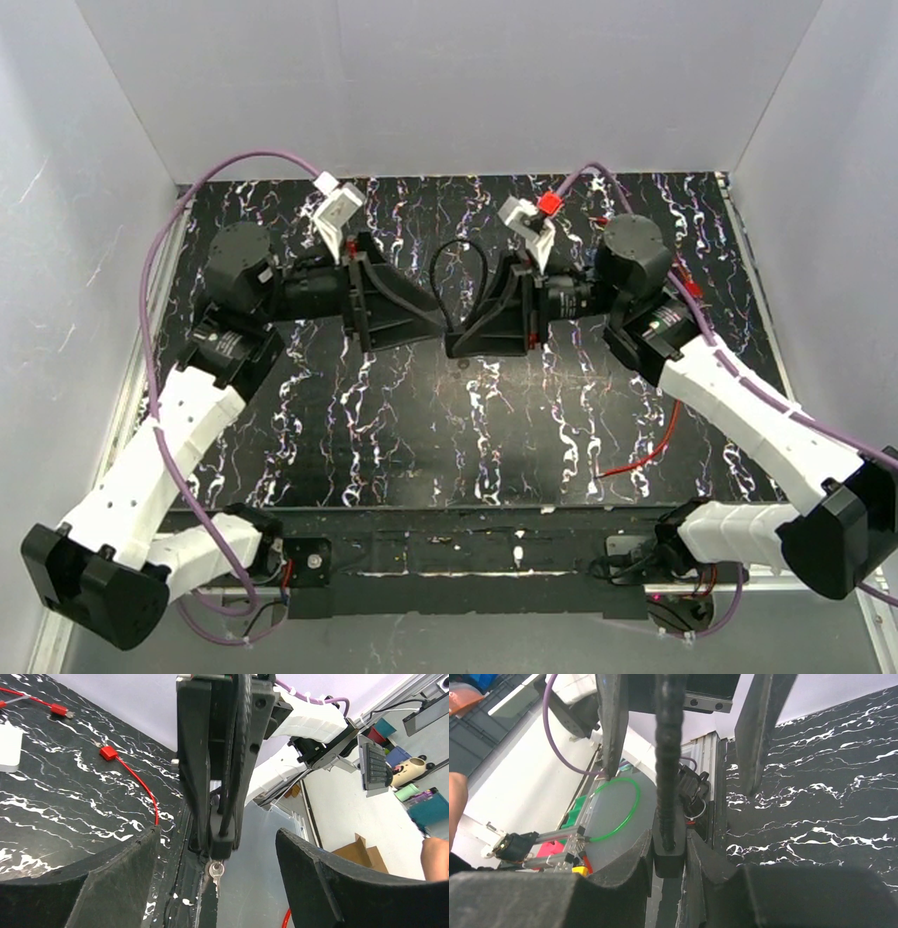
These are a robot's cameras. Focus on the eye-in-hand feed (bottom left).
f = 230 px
**Question:** Need depth of the padlock seen at 221,833 from the camera. Use centimeters. A rough figure will do.
**Answer:** 16 cm.

